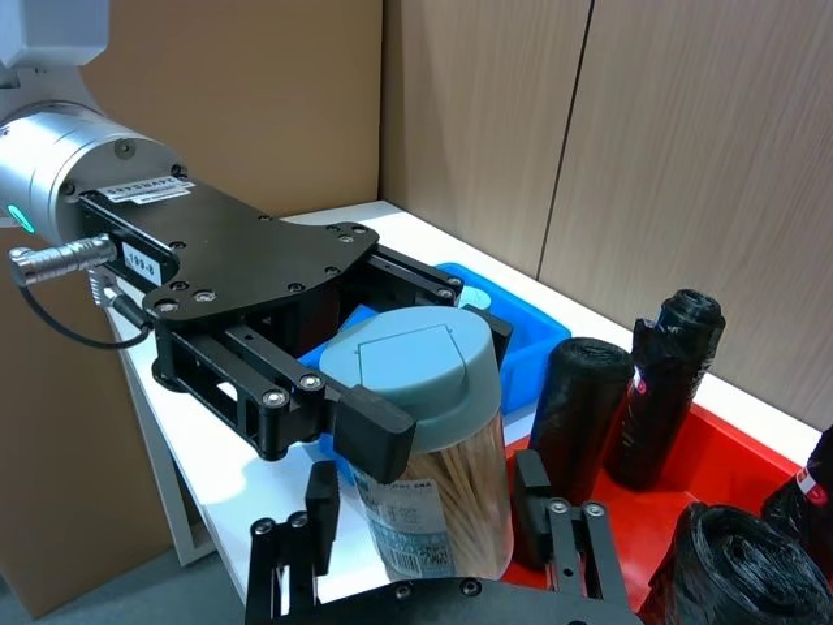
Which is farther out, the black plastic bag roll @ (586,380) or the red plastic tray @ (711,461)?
The red plastic tray.
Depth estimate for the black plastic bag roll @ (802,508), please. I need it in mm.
296 mm.
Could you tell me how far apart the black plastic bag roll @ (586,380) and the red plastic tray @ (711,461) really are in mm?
192 mm.
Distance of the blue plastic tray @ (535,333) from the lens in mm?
495 mm.
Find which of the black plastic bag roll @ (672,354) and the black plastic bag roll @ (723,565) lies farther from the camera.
The black plastic bag roll @ (672,354).
